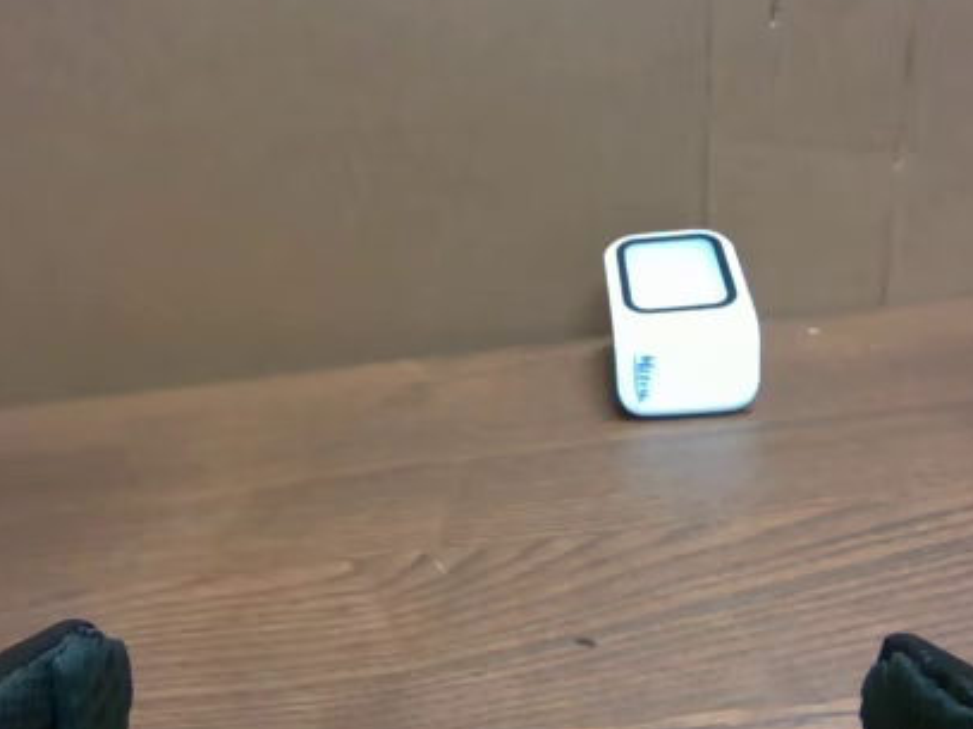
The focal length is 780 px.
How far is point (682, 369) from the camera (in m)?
0.487
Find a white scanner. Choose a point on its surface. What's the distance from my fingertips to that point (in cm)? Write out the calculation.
Where the fingertips would meet: pixel (482, 668), depth ≈ 9.5 cm
White scanner: pixel (682, 304), depth ≈ 49.7 cm
Ahead = object depth - fingertip depth = 49.7 - 9.5 = 40.2 cm
Right of the fingertips ≈ 12.3 cm
Down from the fingertips ≈ -9.1 cm
Straight-line distance = √(ahead² + right² + down²) = √(40.2² + 12.3² + (-9.1)²) = 43.0 cm
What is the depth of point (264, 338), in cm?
65.8
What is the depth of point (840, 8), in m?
0.531
